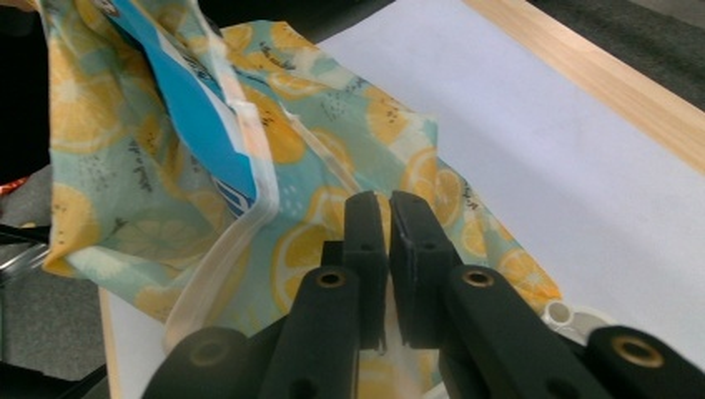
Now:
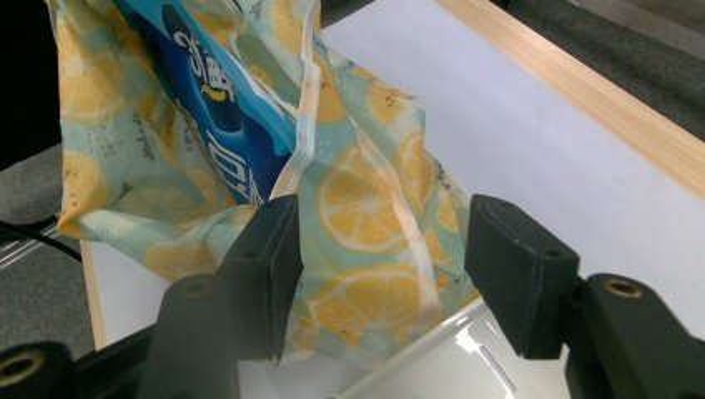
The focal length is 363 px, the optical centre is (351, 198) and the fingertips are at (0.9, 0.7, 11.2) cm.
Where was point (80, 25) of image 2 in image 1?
[76, 47]
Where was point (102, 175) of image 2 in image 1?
[92, 211]
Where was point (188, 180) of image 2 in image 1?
[192, 207]
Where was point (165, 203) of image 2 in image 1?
[165, 234]
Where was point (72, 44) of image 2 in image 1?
[65, 66]
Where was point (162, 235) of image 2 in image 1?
[150, 278]
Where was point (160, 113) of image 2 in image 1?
[163, 138]
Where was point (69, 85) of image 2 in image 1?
[60, 112]
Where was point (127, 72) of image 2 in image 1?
[126, 96]
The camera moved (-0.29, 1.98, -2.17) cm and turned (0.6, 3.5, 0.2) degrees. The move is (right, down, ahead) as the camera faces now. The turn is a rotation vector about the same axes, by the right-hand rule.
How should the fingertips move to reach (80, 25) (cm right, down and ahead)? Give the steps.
Same point in image 1: (76, 47)
Lens distortion: small
Corrected for the turn = (76, 47) rotated by (-0.6, -3.5, -0.2) degrees = (40, 45)
Shift in x = 40 - 80 = -40 px
Pixels from centre = 40 - 351 = -311 px
Depth = (focal length * move right - pixels from centre * move ahead) / shift = (363 * (-0.29) - (-311) * (-2.17)) / (-40) = (-105.27 - 674.87) / (-40) = -780.14 / (-40) = 19.5 cm
Right of the camera: about -14.7 cm
Down from the camera: about -9.4 cm
Offset = (right, down, depth) - fingertips = (-14.7, -9.4, 19.5) - (0.9, 0.7, 11.2) = (-15.6, -10.1, 8.3) cm
Between the fingers? no
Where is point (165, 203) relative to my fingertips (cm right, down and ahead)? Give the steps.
Same point in image 1: (165, 234)
Lens distortion: small
Corrected for the turn = (165, 234) rotated by (-0.6, -3.5, -0.2) degrees = (136, 240)
Shift in y = 240 - 203 = 37 px
Pixels from centre = 240 - 198 = 42 px
Depth = (focal length * move down - pixels from centre * move ahead) / shift = (363 * 1.98 - 42 * (-2.17)) / 37 = (718.74 - (-91.14)) / 37 = 809.88 / 37 = 21.9 cm
Right of the camera = (x - centre x) * depth / focal length = (165 - 351) * 21.9 / 363 = -11.2 cm
Down from the camera = (y - centre y) * depth / focal length = (203 - 198) * 21.9 / 363 = 0.3 cm
Offset = (right, down, depth) - fingertips = (-11.2, 0.3, 21.9) - (0.9, 0.7, 11.2) = (-12.1, -0.4, 10.7) cm
Between the fingers? no
